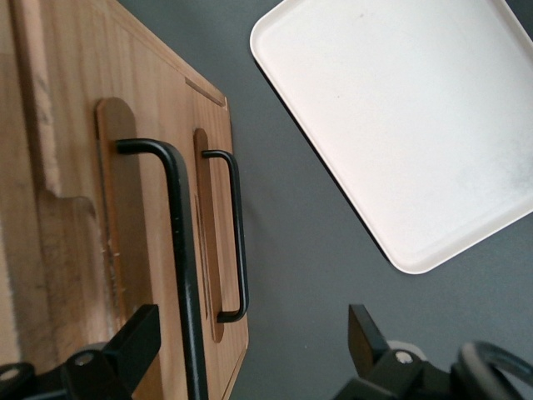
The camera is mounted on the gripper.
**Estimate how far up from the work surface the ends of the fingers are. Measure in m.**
0.276 m

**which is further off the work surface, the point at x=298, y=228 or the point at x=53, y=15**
the point at x=53, y=15

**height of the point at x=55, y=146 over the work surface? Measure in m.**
0.308 m

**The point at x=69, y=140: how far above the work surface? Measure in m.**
0.300 m

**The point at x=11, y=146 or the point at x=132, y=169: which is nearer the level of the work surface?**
the point at x=132, y=169

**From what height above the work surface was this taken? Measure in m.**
0.421 m

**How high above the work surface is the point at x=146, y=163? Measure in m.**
0.246 m

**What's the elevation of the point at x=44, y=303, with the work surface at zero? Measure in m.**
0.318 m

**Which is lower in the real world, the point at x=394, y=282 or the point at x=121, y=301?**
the point at x=394, y=282

